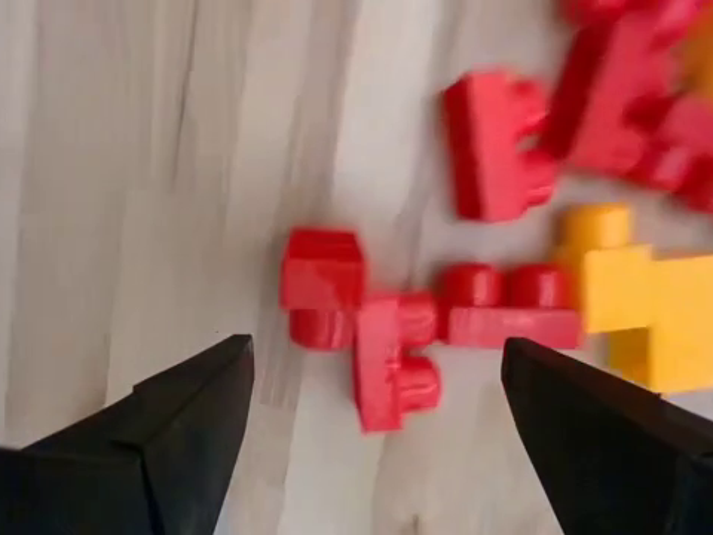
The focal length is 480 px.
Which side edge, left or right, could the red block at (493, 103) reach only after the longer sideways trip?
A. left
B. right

A

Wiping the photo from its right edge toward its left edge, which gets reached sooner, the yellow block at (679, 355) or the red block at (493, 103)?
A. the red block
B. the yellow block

B

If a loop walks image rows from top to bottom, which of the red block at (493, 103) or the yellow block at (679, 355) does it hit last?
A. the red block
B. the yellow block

B

